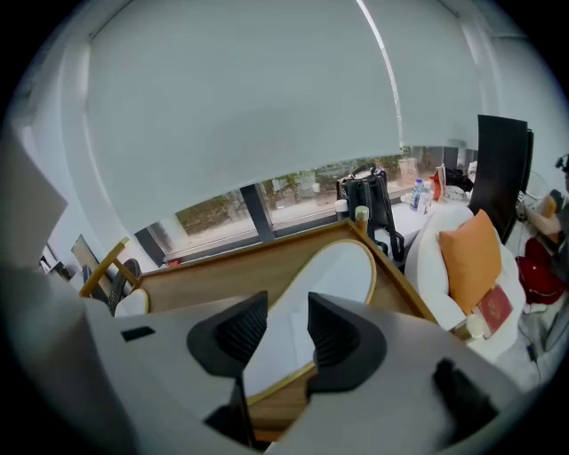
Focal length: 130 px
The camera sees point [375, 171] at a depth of 54.9 cm.
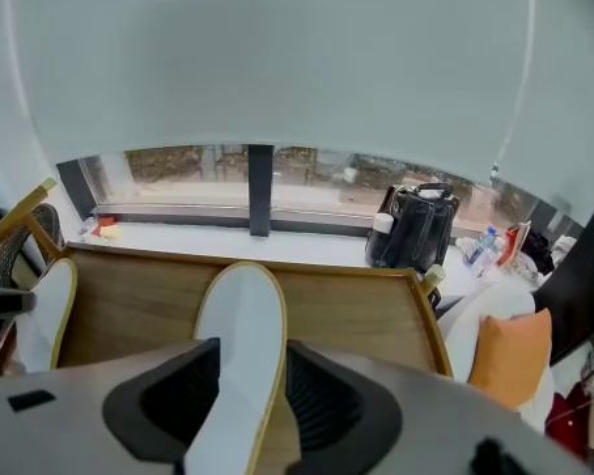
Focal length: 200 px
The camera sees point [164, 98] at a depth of 39.0 cm.
